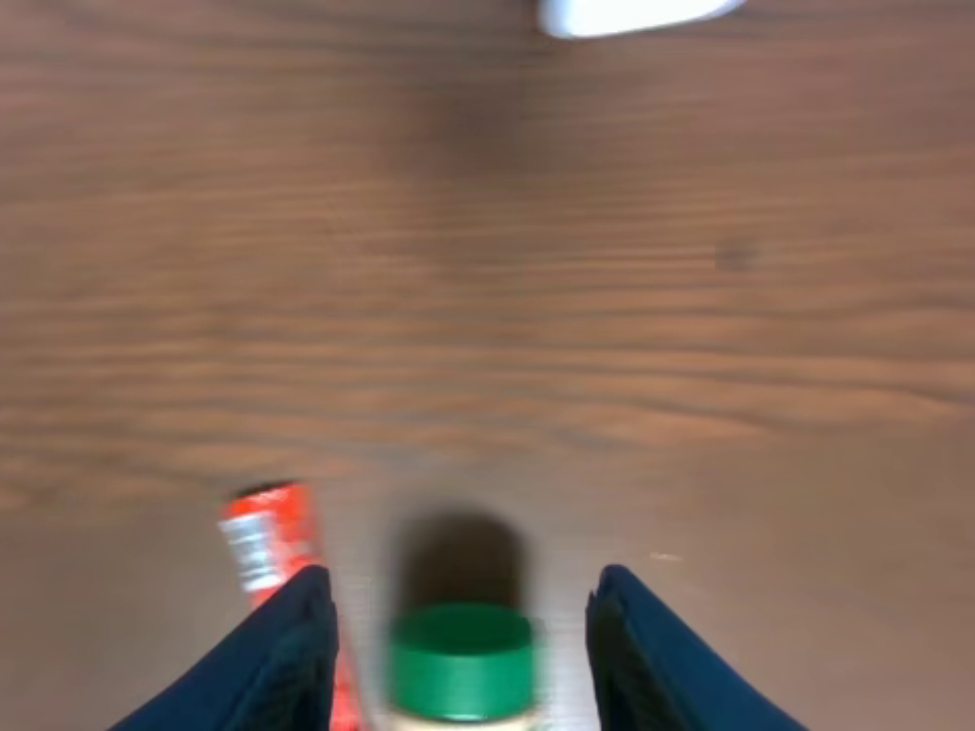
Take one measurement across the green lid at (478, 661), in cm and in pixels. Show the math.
Physical size: about 5.3 cm
Endpoints: (391, 661), (533, 661)
Apparent size = 533 - 391 = 142 px
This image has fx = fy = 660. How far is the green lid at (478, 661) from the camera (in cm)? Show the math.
Distance from the camera = focal length * physical size / apparent size = 660 * 5.3 / 142 = 24.6 cm
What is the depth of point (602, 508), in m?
0.30
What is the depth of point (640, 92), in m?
0.32
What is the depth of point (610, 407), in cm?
30.7
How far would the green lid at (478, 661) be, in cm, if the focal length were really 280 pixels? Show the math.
Distance from the camera = focal length * physical size / apparent size = 280 * 5.3 / 142 = 10.5 cm
